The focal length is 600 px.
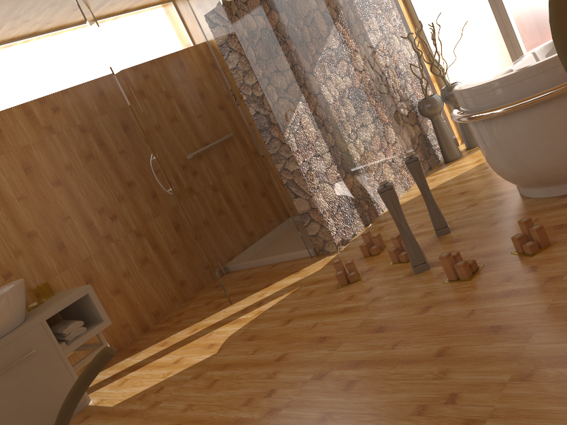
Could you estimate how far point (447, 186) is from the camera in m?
4.23

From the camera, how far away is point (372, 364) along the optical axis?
2.33 metres

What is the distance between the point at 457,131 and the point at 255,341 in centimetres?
308

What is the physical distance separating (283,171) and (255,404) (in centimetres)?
177

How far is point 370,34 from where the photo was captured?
4.65 metres

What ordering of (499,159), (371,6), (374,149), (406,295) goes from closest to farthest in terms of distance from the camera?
(406,295) → (499,159) → (374,149) → (371,6)

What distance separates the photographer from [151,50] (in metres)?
4.90

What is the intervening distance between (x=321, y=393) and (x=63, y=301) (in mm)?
1724

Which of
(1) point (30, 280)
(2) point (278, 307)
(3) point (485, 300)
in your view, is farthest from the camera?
(1) point (30, 280)

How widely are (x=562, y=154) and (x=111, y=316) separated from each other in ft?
9.52

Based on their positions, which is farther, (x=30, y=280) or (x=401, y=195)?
(x=401, y=195)

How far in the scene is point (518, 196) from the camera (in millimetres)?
3370

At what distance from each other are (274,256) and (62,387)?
1711 mm

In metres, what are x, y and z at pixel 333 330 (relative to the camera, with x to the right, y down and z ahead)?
(0.23, 0.54, 2.79)

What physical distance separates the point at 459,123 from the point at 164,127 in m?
2.38

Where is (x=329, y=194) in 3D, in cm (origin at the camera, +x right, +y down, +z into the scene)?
(30, -12, 393)

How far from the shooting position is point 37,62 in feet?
13.7

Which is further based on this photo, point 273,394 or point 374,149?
point 374,149

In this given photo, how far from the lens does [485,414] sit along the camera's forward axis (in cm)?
175

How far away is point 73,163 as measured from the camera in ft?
13.3

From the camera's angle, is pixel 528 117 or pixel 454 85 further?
pixel 454 85

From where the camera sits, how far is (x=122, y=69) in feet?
14.7

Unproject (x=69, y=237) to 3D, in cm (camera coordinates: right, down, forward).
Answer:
(-141, 16, 394)
